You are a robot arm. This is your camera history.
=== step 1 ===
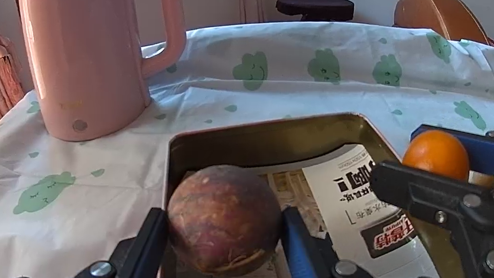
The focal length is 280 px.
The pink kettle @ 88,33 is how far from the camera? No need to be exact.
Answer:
24cm
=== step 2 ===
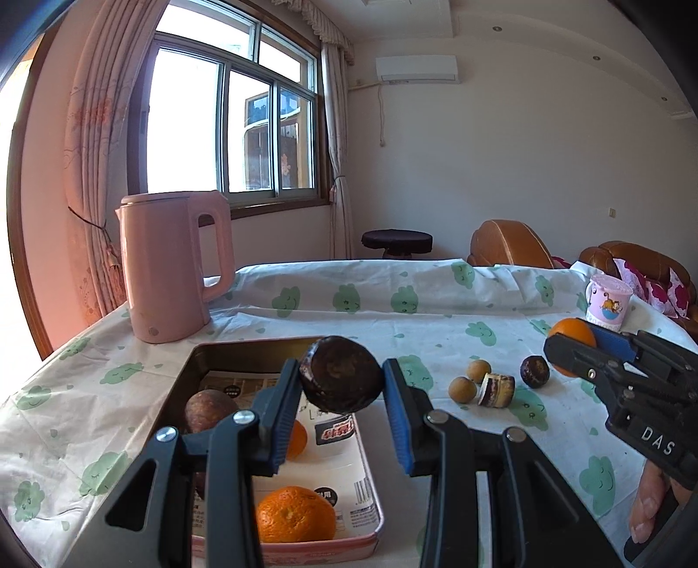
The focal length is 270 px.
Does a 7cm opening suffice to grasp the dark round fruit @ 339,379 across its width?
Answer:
yep
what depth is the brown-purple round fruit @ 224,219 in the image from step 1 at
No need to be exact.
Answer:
10cm
